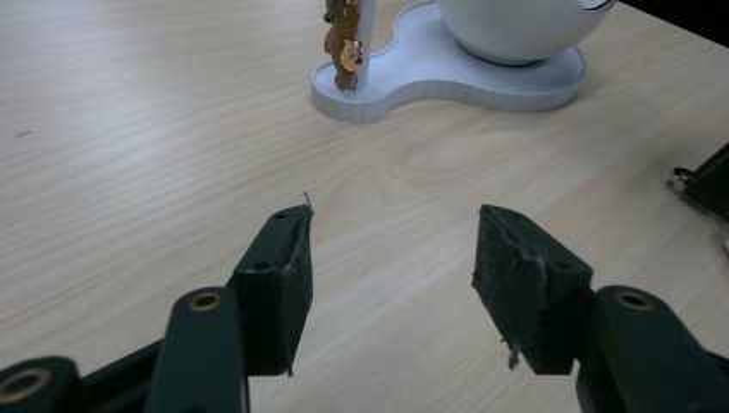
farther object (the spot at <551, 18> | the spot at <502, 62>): the spot at <502, 62>
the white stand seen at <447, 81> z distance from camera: 274 millimetres
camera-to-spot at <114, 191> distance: 196 millimetres
